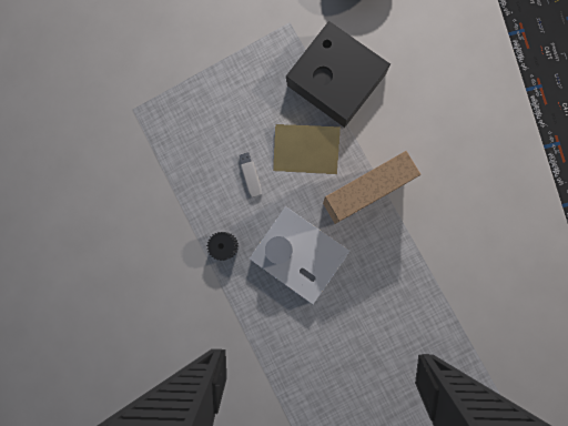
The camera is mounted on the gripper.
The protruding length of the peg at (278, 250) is 18 millimetres.
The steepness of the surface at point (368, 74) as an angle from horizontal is 0 degrees.
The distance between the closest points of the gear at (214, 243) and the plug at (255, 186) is 48 millimetres.
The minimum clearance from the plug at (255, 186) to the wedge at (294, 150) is 19 millimetres.
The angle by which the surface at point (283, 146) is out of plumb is 80 degrees.
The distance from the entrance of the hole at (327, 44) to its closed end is 14 millimetres.
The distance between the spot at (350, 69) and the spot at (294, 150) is 107 millimetres.
